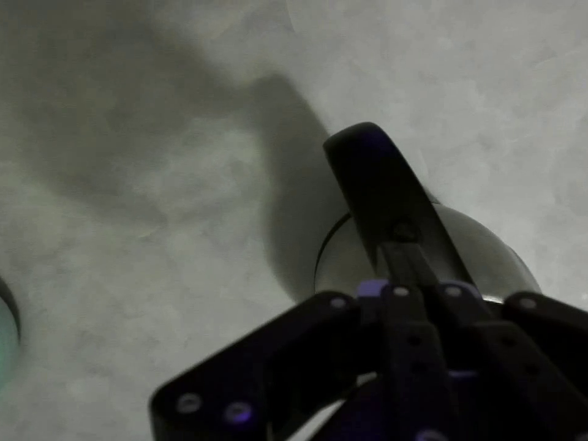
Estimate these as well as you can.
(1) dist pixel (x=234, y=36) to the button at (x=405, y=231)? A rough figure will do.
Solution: 30 cm.
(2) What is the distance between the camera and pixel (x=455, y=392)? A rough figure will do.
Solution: 8 cm.
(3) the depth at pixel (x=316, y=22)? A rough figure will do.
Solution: 42 cm.
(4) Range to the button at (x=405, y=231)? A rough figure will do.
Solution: 20 cm.
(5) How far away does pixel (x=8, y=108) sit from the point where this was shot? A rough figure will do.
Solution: 44 cm.
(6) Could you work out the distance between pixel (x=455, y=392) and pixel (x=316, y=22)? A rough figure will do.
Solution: 40 cm.
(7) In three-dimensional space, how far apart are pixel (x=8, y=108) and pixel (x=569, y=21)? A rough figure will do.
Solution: 53 cm.
